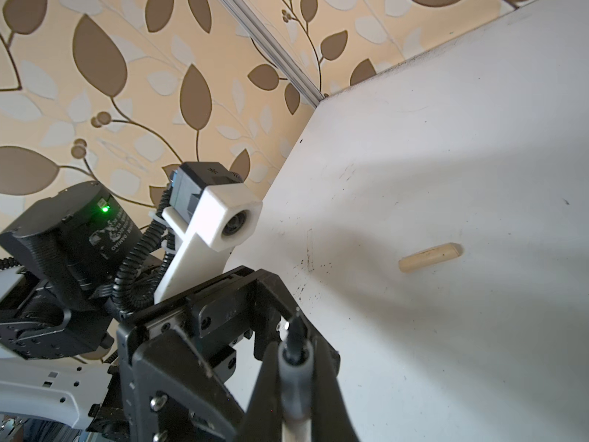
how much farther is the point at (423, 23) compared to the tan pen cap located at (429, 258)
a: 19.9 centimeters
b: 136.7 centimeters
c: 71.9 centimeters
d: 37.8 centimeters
a
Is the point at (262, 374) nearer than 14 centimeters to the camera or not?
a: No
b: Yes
b
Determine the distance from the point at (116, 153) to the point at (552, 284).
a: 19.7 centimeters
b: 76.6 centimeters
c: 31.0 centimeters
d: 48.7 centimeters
b
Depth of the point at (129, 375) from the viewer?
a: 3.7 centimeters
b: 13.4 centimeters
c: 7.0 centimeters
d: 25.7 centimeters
b
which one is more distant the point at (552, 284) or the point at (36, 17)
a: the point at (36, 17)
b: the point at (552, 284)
a
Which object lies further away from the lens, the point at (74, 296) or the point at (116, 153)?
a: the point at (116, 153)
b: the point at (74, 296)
a
